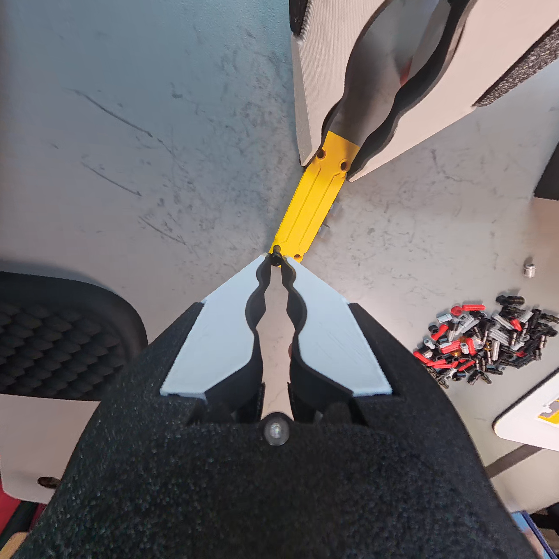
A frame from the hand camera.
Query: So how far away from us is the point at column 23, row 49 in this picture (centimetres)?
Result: About 12.2 centimetres
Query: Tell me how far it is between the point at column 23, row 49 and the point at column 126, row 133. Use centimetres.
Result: About 5.6 centimetres
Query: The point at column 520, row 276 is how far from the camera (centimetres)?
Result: About 18.1 centimetres
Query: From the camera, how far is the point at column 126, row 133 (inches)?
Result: About 5.5 inches
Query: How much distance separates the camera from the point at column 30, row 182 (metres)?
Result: About 0.152 metres
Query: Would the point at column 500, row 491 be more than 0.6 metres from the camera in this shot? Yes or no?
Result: No
